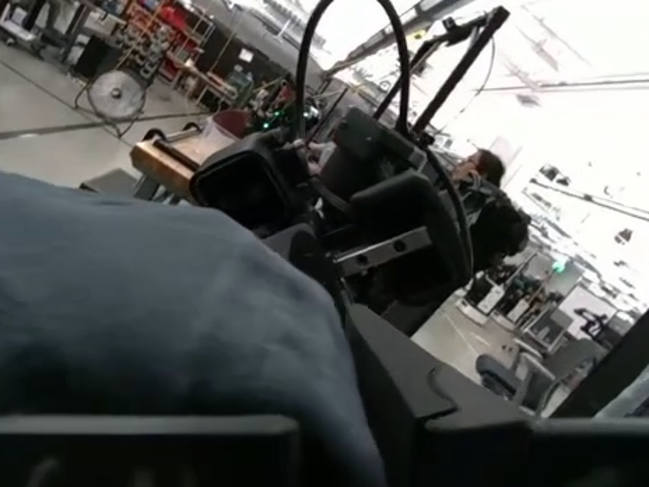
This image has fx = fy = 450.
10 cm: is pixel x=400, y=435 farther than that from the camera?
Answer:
no
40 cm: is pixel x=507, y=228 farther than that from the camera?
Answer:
yes
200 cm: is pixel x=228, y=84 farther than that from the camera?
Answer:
yes
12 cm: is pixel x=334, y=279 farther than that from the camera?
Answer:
yes
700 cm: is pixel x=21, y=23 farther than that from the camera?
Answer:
no
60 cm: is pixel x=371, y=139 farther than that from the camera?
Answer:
no
